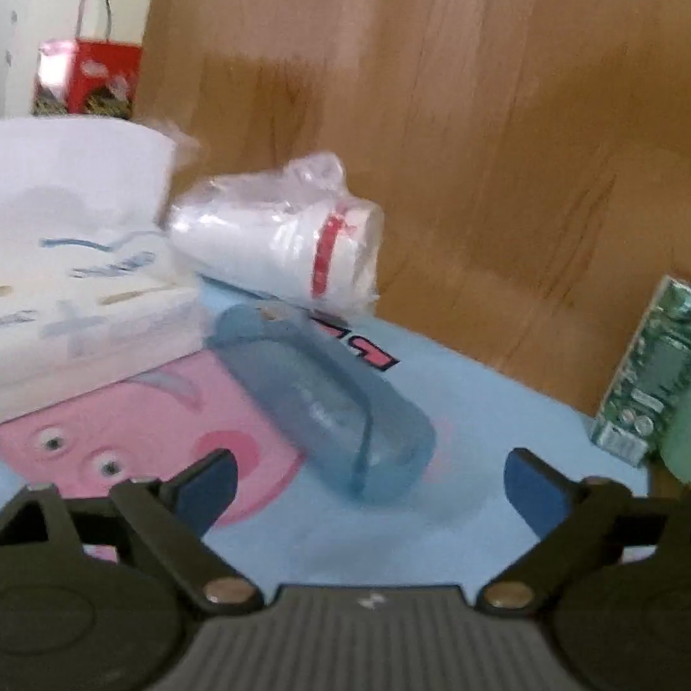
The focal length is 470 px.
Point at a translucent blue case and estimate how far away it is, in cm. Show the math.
Position in the image: (322, 392)
Opposite edges: (287, 436), (356, 356)
Apparent span = sqrt((356 - 287)**2 + (436 - 356)**2) = 106 px
Actual span ~ 5.3 cm
Depth = focal length * actual span / apparent span = 470 * 5.3 / 106 = 23.5 cm
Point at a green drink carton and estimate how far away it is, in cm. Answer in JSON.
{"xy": [658, 366], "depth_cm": 25.5}
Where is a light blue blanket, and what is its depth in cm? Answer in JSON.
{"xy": [476, 418], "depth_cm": 27.3}
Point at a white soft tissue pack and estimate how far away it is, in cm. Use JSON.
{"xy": [56, 321], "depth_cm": 18.2}
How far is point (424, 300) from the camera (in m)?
0.398
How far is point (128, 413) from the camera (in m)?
0.205
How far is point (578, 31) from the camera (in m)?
0.259
